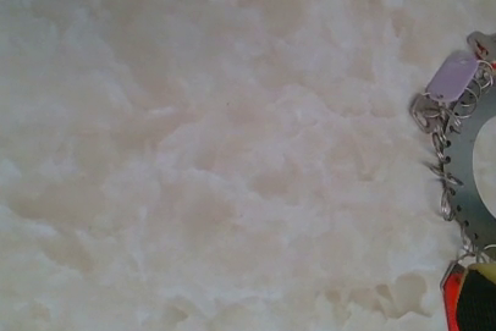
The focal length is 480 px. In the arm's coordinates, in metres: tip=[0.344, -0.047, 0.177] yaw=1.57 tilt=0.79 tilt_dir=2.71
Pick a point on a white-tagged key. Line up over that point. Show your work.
White-tagged key: at (451, 73)
Going straight down, the gripper lands at: (92, 251)
Offset right in the picture ≈ 0.249 m
Offset up in the picture ≈ 0.124 m
Picture right, in the arm's axes = (cos(yaw), sin(yaw)) = (cos(1.57), sin(1.57)) = (0.001, 1.000)
Picture up, in the arm's axes = (-sin(yaw), cos(yaw)) = (-1.000, 0.001)
Move = offset right * picture right + offset up * picture up = 0.249 * (0.001, 1.000) + 0.124 * (-1.000, 0.001) = (-0.124, 0.249) m
New position = tip + move = (0.344, -0.047) + (-0.124, 0.249) = (0.220, 0.202) m
Distance to move = sqrt((-0.124)^2 + 0.249^2) = 0.278 m
Lined up to begin with (within 0.02 m)? 0.278 >= 0.02, so no
